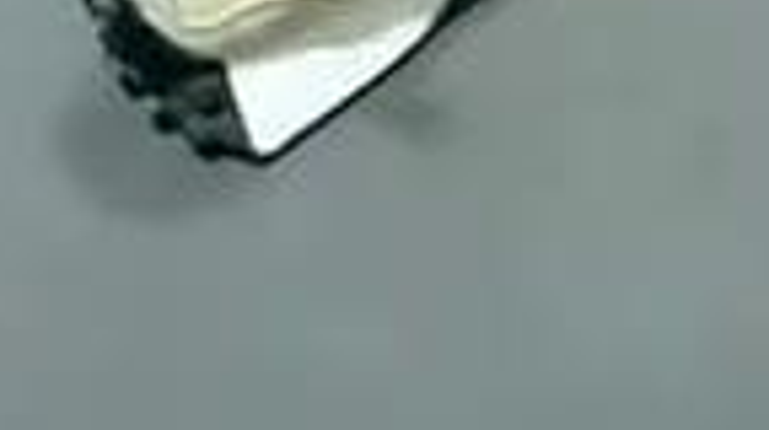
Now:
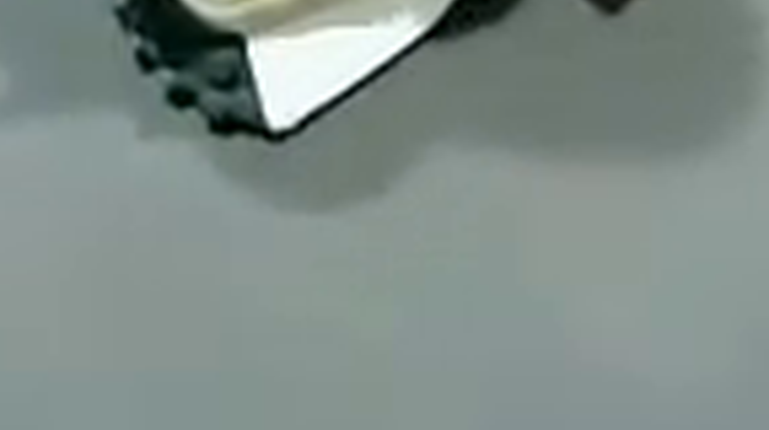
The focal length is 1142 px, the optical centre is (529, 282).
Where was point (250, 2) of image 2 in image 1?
[226, 30]
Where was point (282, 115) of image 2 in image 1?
[266, 138]
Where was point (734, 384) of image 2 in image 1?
[731, 394]
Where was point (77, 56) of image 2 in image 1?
[64, 83]
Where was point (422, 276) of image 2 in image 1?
[413, 293]
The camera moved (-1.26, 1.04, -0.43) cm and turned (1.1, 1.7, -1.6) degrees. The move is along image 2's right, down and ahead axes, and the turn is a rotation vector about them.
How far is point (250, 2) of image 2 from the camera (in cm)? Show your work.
Same point in image 1: (226, 30)
Lens distortion: too large to triangulate
Depth ~ 31.1 cm
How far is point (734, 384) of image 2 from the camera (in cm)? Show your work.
Same point in image 1: (731, 394)
Lens distortion: small
Corrected for the turn = (731, 394) rotated by (-1.1, -1.7, 1.6) degrees = (693, 421)
Parallax in x = 693 - 734 = -41 px
Pixels from centre = 693 - 529 = 164 px
Depth = (focal length * move right - pixels from centre * move ahead) / parallax = (1142 * (-1.26) - 164 * (-0.43)) / (-41) = (-1438.92 - (-70.52)) / (-41) = -1368.4 / (-41) = 33.4 cm
